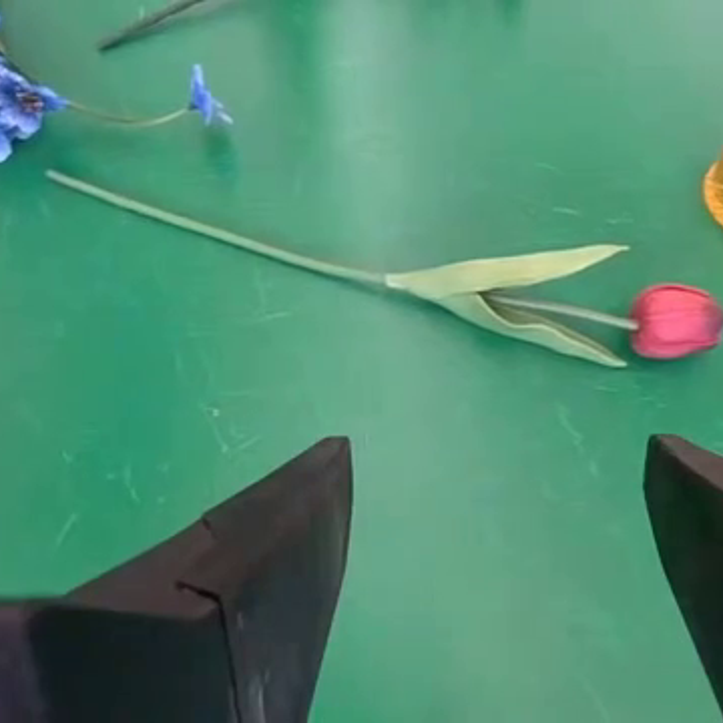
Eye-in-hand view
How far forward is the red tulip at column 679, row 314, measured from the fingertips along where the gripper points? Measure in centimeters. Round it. Still 19 cm.
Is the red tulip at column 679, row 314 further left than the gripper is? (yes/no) no
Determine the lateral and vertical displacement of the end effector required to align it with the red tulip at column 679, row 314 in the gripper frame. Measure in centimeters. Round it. Shift 10 cm to the right and 3 cm down.
